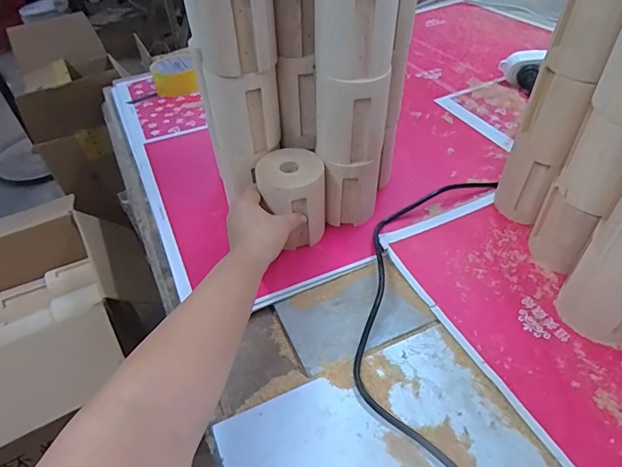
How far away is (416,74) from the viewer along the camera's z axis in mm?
867

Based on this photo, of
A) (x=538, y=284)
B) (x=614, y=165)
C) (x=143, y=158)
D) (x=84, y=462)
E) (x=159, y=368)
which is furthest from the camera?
(x=143, y=158)

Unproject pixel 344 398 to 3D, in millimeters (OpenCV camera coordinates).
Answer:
(31, 156, 403)

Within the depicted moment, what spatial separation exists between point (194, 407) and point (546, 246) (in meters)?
0.423

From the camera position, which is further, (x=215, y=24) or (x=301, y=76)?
(x=301, y=76)

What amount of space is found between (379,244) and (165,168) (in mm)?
352

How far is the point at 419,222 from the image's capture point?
1.858 ft

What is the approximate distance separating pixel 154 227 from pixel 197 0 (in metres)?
0.303

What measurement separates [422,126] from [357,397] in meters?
0.494

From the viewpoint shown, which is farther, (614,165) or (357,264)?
(357,264)

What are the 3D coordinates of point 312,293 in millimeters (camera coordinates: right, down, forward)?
(1, 69, 490)

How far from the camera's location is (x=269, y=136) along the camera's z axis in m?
0.514

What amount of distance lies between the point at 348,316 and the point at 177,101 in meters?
0.622

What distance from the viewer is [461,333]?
44.6 centimetres

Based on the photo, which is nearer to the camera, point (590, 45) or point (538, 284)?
point (590, 45)

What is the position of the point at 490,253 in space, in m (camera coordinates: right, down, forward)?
(0.221, 0.025, 0.524)

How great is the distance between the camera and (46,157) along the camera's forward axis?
1010 mm

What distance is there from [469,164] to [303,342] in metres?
0.389

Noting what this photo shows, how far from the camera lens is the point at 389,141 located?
57.2 cm

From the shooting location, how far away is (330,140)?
492 millimetres

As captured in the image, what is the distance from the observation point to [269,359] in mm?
442

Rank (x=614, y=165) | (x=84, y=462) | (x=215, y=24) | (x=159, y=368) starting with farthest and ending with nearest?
1. (x=215, y=24)
2. (x=614, y=165)
3. (x=159, y=368)
4. (x=84, y=462)

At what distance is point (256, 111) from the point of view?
1.599 feet
